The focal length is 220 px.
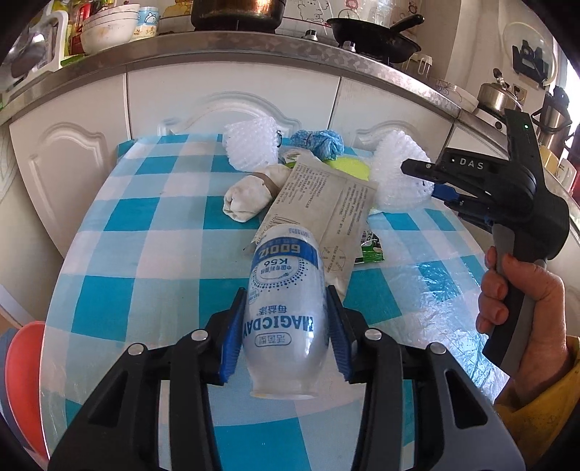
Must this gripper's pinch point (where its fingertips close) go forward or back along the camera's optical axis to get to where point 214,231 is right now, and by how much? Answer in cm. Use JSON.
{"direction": "forward", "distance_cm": 7.3}

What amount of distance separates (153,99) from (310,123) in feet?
1.03

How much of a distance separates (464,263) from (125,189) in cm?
47.8

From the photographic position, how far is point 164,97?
298 mm

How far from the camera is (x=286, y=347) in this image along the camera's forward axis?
3.21 inches

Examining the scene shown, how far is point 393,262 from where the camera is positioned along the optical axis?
22.1 cm

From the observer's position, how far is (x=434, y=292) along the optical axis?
7.86 inches

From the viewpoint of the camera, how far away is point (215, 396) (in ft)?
0.35

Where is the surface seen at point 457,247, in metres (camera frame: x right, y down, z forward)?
(0.266, 0.017, 0.272)

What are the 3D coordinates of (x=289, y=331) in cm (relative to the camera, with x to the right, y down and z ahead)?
(0.1, 3.8, 8.5)

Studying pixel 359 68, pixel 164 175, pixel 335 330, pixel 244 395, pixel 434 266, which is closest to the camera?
pixel 335 330

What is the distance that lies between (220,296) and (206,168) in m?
0.20

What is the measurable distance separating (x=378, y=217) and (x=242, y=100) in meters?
0.31

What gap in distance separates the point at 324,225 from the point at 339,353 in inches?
5.02

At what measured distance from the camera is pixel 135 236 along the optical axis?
17.8cm

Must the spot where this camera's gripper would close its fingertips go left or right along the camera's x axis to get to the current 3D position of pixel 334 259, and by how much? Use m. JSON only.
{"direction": "right", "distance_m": 0.040}

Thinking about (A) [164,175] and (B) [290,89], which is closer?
(A) [164,175]

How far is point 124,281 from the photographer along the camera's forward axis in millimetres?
144

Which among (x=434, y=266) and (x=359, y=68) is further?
(x=359, y=68)

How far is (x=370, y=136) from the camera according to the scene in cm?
46.4

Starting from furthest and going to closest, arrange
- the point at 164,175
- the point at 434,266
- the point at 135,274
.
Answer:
the point at 164,175 → the point at 434,266 → the point at 135,274

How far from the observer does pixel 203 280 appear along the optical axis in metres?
0.16

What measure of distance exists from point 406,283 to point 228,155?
0.26 metres

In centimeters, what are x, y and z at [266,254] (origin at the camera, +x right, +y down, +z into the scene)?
(-1.0, 0.9, 11.5)

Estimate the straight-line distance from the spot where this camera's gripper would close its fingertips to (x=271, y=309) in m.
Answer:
0.04

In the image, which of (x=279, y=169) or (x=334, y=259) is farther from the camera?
(x=279, y=169)

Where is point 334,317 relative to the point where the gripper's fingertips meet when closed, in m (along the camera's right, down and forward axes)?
(0.021, 0.001, -0.038)
